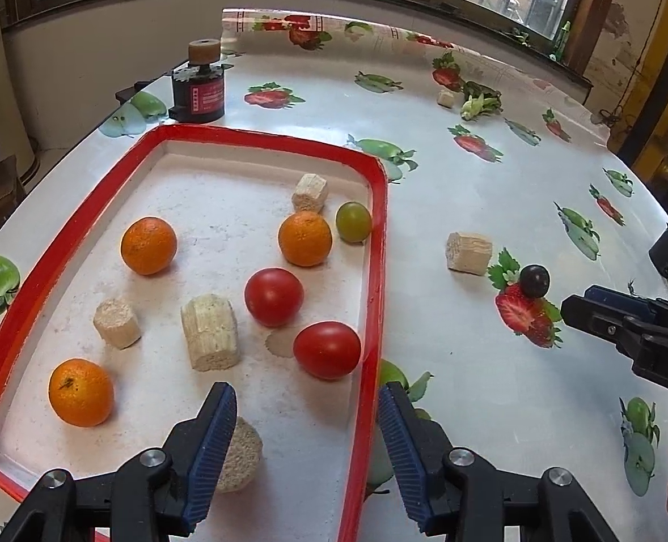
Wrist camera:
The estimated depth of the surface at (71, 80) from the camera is 1165 millimeters.
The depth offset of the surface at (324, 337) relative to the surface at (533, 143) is -327 millimeters.
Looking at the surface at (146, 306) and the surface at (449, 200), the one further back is the surface at (449, 200).
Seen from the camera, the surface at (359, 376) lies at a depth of 185 millimeters.
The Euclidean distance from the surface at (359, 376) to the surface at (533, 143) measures 528 millimeters.
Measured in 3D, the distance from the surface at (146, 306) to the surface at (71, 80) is 1807 millimeters.
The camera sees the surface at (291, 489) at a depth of 140 millimeters.
